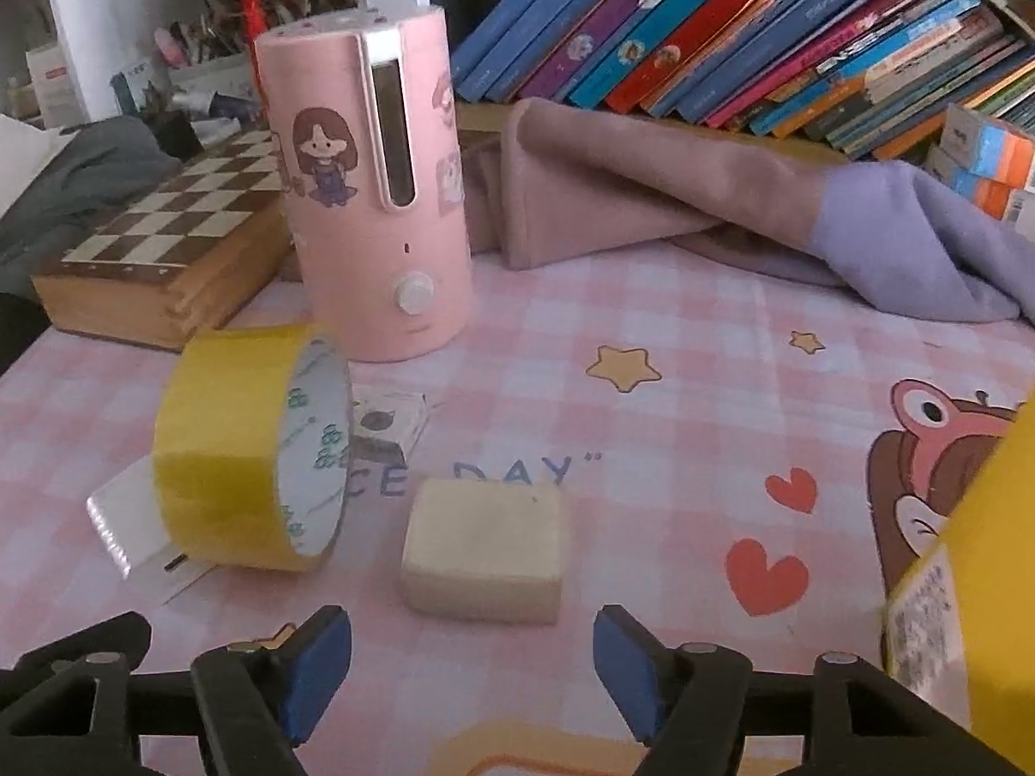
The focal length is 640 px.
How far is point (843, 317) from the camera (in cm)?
32.2
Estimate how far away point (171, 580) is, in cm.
22.6
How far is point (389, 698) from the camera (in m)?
0.200
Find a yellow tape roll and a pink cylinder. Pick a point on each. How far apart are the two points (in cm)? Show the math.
Yellow tape roll: at (254, 419), depth ≈ 18.2 cm
Pink cylinder: at (358, 87), depth ≈ 21.0 cm
Offset in the image plane ≈ 13.2 cm
Depth offset = 21.0 - 18.2 = 2.8 cm
Straight-line distance = sqrt(offset in the image plane^2 + depth offset^2) = sqrt(13.2^2 + 2.8^2) = 13.5 cm
